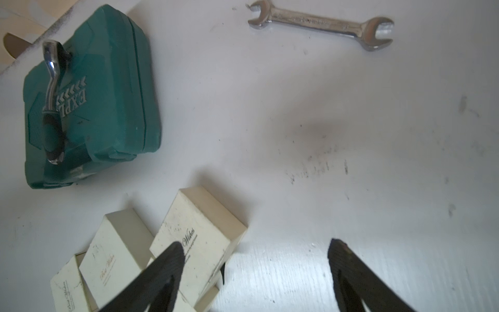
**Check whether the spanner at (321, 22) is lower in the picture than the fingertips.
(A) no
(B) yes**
(A) no

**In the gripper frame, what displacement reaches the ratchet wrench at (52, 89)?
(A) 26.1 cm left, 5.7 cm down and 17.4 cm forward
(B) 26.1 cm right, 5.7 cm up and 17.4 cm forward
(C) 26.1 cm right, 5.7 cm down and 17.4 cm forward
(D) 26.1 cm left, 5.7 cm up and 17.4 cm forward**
(D) 26.1 cm left, 5.7 cm up and 17.4 cm forward

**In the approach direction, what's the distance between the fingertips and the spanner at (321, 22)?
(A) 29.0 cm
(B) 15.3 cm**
(B) 15.3 cm

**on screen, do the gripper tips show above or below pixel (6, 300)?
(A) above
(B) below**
(A) above

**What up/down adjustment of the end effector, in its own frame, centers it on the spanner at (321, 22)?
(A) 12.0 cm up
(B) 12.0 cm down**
(A) 12.0 cm up

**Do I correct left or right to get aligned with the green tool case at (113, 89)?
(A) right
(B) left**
(B) left

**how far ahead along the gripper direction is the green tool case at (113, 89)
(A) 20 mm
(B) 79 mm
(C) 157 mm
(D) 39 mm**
(C) 157 mm

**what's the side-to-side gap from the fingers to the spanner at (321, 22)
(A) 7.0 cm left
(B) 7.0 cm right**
(B) 7.0 cm right

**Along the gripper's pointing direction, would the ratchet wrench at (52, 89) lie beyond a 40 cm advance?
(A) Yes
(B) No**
(B) No

